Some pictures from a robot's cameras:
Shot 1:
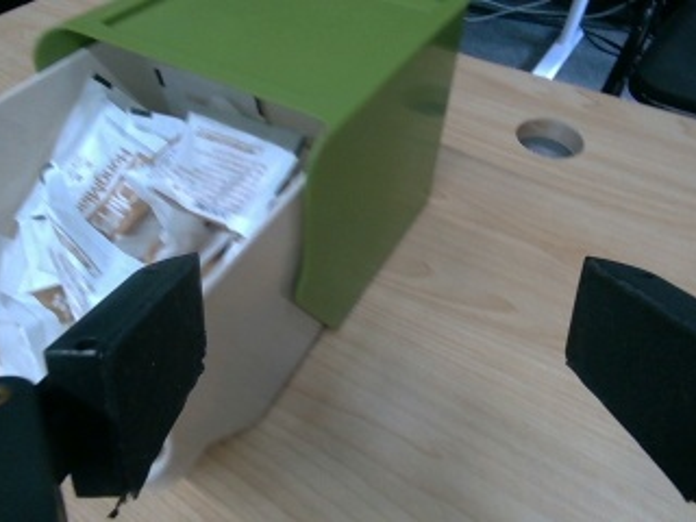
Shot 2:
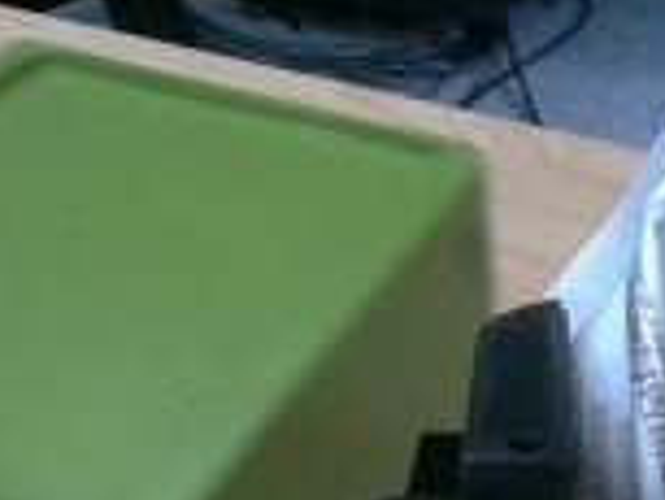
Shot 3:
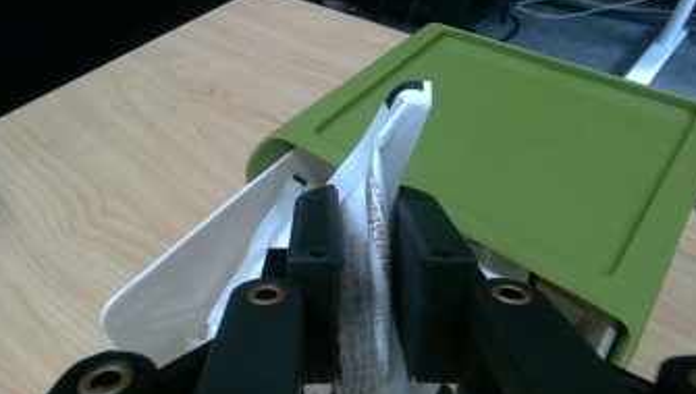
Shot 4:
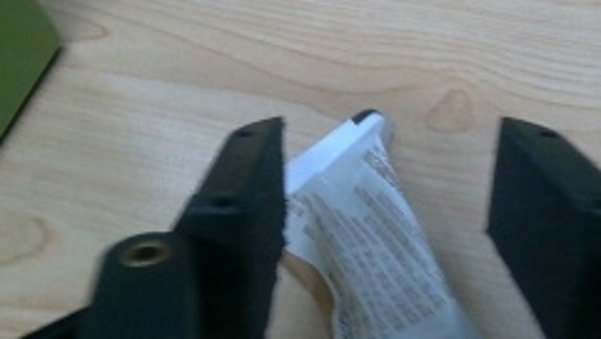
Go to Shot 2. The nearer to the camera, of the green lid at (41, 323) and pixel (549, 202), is the green lid at (41, 323).
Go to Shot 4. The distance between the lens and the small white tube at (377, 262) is 108 mm.
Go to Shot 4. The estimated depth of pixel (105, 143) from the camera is 148 mm.
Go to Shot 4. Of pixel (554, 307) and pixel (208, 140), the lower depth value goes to pixel (554, 307).
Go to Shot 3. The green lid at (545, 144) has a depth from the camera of 183 mm.
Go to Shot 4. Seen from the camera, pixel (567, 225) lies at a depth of 72 mm.
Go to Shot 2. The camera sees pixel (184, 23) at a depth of 1604 mm.
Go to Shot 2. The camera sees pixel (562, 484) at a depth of 71 mm.
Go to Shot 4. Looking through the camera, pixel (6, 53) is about 143 mm away.
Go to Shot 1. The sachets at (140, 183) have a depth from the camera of 209 mm.
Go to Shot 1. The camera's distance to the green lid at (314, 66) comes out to 182 mm.
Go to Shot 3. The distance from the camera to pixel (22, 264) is 297 mm.
